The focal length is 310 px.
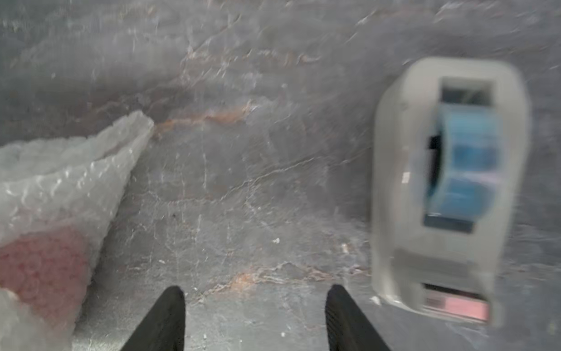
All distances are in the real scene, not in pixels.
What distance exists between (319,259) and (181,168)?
0.348 ft

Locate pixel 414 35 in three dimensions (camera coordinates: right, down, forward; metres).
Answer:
(0.088, -0.088, 0.201)

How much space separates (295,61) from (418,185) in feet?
0.362

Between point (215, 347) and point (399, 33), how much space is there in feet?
0.724

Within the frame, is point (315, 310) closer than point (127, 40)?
Yes

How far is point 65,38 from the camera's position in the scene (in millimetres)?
229

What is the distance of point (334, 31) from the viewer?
0.207m

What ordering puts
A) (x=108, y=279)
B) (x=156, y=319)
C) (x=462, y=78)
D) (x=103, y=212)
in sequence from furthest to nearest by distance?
1. (x=108, y=279)
2. (x=103, y=212)
3. (x=462, y=78)
4. (x=156, y=319)

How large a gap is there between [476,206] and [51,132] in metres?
0.277

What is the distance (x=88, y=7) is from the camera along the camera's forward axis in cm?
22.9

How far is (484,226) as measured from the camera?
0.156 metres

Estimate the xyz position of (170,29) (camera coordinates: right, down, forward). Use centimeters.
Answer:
(-8.6, -10.6, 21.9)

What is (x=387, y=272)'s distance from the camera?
0.543ft

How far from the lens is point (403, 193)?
157mm

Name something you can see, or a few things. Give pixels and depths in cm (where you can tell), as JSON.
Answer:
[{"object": "mug", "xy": [26, 264]}, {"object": "tape dispenser", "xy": [450, 184], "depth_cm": 13.3}]

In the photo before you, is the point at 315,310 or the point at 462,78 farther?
the point at 315,310

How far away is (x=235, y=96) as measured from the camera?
8.25 inches

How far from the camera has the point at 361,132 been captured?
0.199 m
